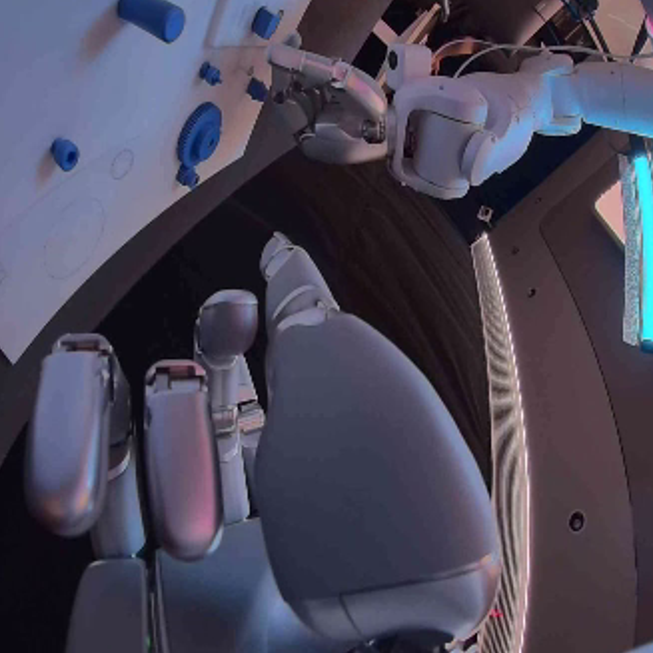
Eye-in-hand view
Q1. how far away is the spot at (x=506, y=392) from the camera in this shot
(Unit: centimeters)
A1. Approx. 154.8 centimeters.

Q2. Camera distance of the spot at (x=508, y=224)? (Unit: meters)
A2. Approx. 2.656 meters.

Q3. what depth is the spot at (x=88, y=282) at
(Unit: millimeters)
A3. Approx. 202 millimeters.

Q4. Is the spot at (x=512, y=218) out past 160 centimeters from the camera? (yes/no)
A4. Yes.

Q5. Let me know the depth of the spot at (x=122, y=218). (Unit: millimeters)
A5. Approx. 202 millimeters.

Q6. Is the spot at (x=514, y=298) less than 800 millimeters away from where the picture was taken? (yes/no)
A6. No.

